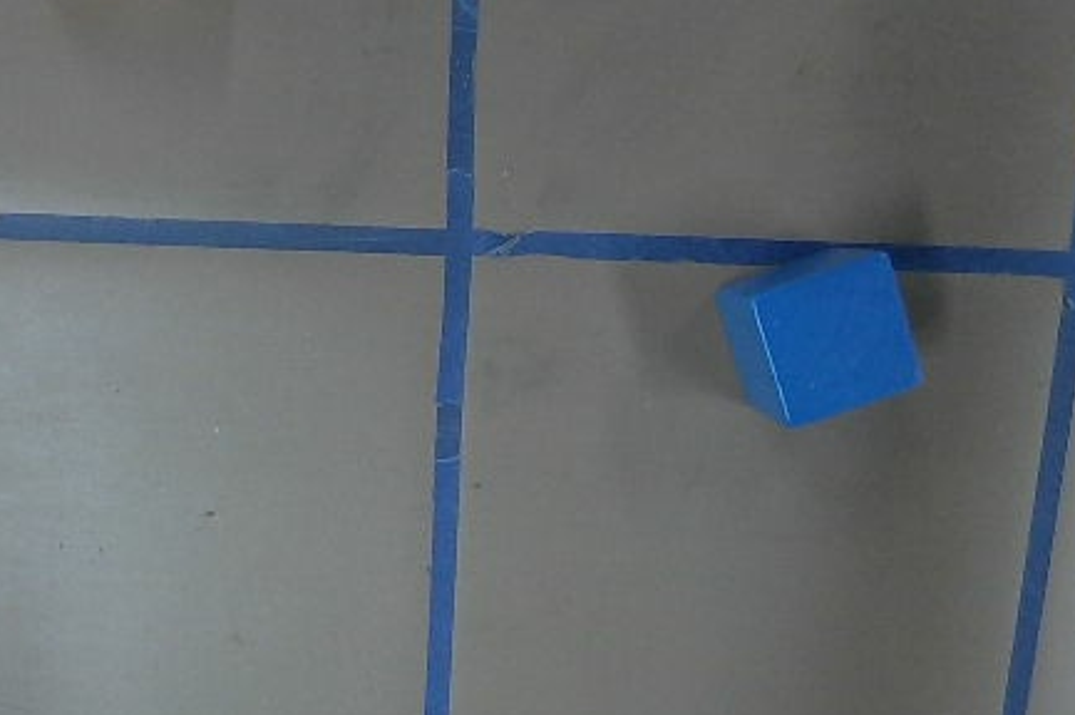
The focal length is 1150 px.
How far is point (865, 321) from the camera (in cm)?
39.2
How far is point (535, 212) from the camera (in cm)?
43.4
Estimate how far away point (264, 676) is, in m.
0.468
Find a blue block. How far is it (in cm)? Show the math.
Location: (820, 336)
Edge pixels: (735, 365), (907, 308)
Apparent span = sqrt((907 - 735)**2 + (365 - 308)**2) = 181 px
Physical span ~ 6.3 cm
Distance = focal length * physical span / apparent span = 1150 * 6.3 / 181 = 40.0 cm
